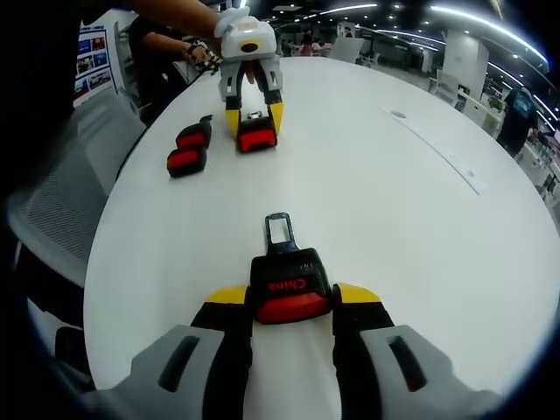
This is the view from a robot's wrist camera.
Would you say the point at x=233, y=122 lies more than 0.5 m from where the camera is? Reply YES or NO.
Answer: NO
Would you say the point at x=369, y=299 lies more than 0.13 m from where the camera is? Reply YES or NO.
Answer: NO
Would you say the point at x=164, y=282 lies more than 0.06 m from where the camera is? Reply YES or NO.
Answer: YES
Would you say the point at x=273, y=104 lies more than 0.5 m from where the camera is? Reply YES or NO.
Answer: NO
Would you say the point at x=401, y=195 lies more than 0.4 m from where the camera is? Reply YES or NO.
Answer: NO
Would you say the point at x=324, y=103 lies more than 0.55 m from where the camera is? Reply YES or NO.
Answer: NO
